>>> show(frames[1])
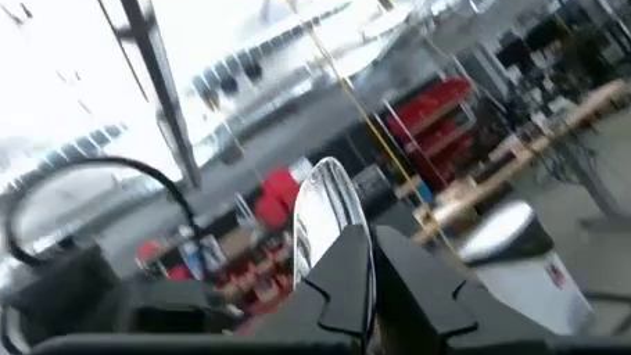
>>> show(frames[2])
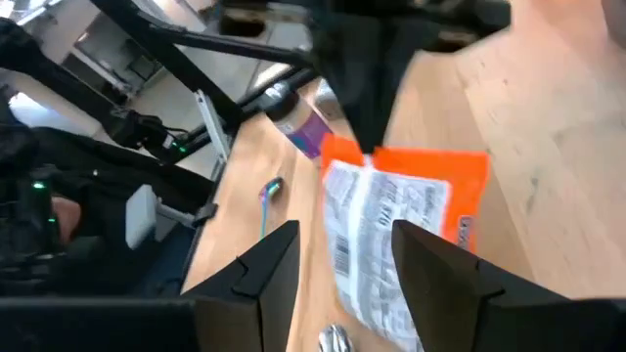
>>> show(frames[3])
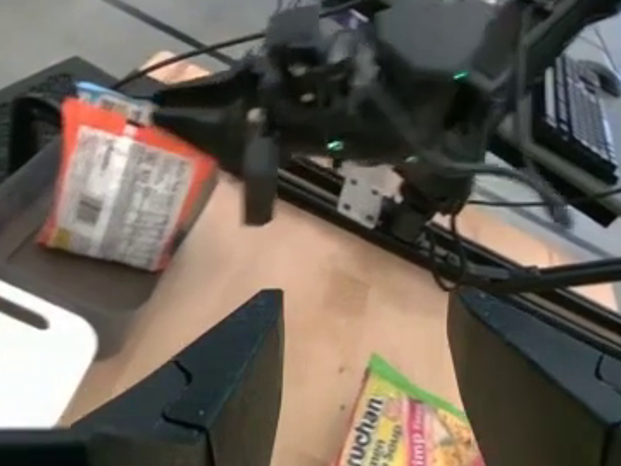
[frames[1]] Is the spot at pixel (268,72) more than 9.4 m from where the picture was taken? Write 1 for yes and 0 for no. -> 0
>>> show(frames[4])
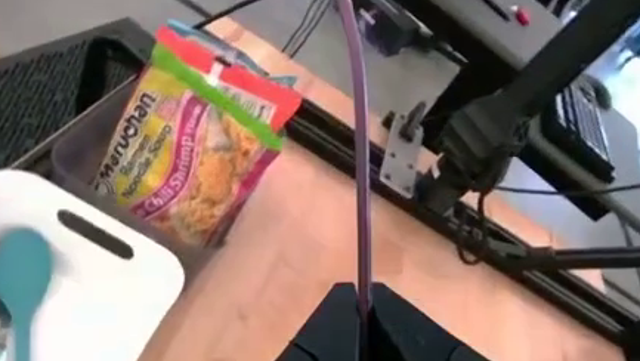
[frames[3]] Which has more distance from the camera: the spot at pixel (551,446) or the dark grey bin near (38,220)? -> The dark grey bin near (38,220).
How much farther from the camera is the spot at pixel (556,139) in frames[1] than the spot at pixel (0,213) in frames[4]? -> 2.17 m.
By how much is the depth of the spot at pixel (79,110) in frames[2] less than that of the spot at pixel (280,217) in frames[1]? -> 1.65 m.
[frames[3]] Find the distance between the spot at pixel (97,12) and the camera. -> Around 2.32 m.
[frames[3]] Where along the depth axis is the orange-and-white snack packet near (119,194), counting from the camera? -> Around 0.45 m.
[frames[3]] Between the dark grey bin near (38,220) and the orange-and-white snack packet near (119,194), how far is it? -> Around 0.10 m.
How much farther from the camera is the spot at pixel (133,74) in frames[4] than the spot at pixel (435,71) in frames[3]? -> 0.17 m.
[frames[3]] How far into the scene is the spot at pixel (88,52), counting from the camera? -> Around 2.11 m.
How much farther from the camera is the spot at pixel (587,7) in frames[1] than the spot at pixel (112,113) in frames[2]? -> 4.51 m.
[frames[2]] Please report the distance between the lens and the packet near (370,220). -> Around 0.20 m.
